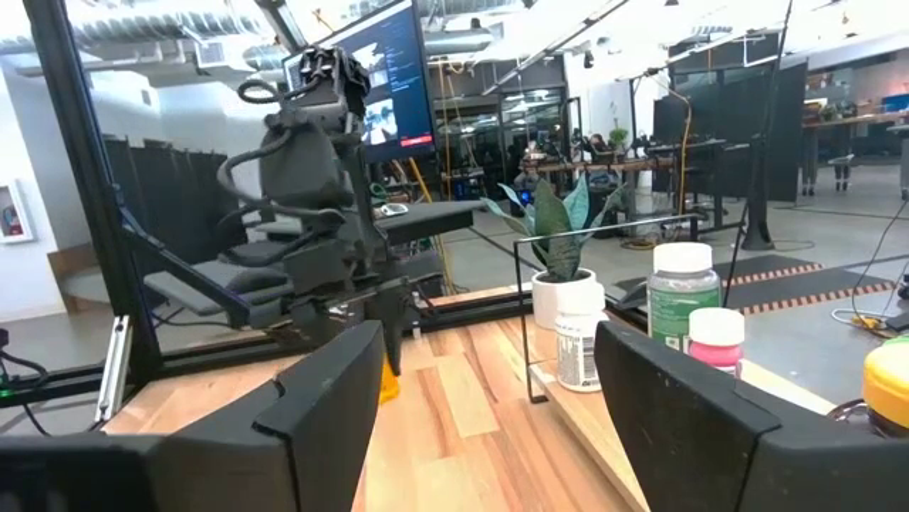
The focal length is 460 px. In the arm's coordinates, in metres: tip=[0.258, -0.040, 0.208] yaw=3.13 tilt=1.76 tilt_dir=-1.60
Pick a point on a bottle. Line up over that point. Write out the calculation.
Bottle: pixel (583, 336)
Where the gripper would land: below the picture
Offset right in the picture ≈ 0.093 m
Offset up in the picture ≈ 0.285 m
Picture right, in the arm's axes = (cos(yaw), sin(yaw)) = (cos(3.13), sin(3.13)) = (-1.000, 0.012)
Picture up, in the arm's axes = (-sin(yaw), cos(yaw)) = (-0.012, -1.000)
Move = offset right × picture right + offset up × picture up = 0.093 × (-1.000, 0.012) + 0.285 × (-0.012, -1.000) = (-0.096, -0.284) m
Goal = tip + move = (0.258, -0.040) + (-0.096, -0.284) = (0.162, -0.324) m
Length of the move = √((-0.096)² + (-0.284)²) = 0.300 m
Lined up to begin with (within 0.02 m)? 0.300 ≥ 0.02, so no
